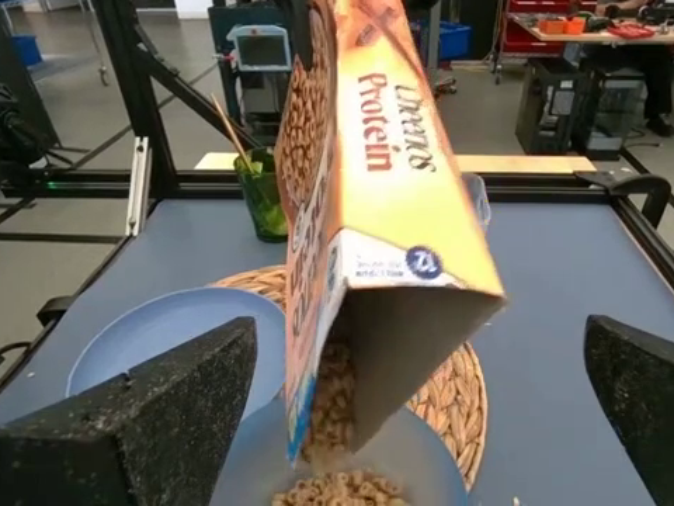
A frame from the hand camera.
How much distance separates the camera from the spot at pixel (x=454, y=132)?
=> 3102mm
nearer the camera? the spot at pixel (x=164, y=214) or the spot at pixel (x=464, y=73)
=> the spot at pixel (x=164, y=214)
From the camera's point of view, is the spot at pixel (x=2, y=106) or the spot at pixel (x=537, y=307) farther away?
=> the spot at pixel (x=2, y=106)
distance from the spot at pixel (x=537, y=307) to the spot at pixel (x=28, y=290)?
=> 2049mm
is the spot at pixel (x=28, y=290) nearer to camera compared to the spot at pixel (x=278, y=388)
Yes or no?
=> no
